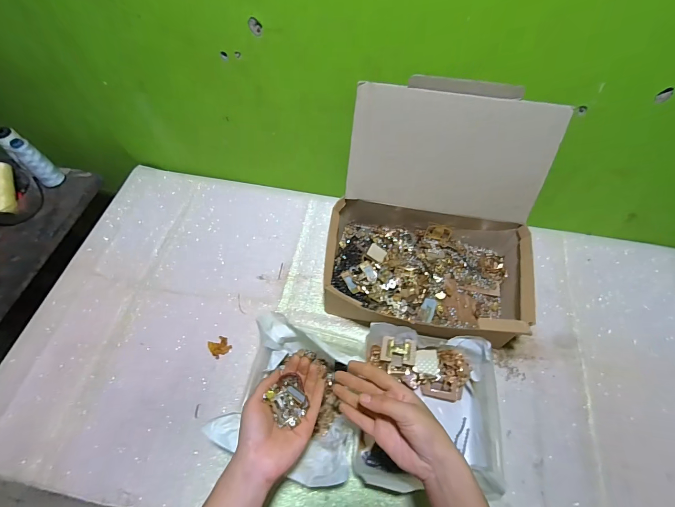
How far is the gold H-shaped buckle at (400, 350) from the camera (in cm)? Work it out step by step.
Opposite edges: (380, 351), (416, 350)
True size ≈ 5.6 cm
Size in the image = √((416 - 380)² + (351 - 350)²) = 36 px
Focal length ≈ 340 px
Distance from the camera = focal length · true size / size in the image = 340 · 5.6 / 36 = 52.9 cm
